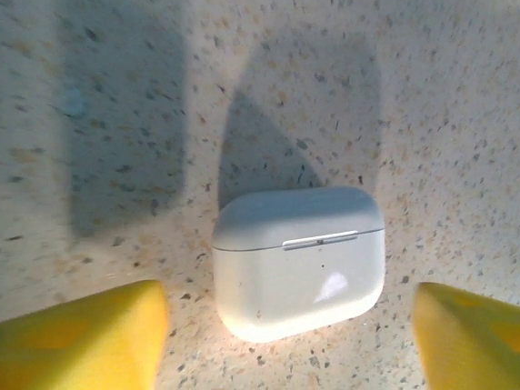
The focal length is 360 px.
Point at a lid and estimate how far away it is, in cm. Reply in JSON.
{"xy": [286, 219], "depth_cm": 10.2}
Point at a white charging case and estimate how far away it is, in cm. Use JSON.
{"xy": [298, 254], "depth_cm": 10.1}
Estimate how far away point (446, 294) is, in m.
0.080
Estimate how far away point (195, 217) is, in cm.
11.1
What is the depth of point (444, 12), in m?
0.164
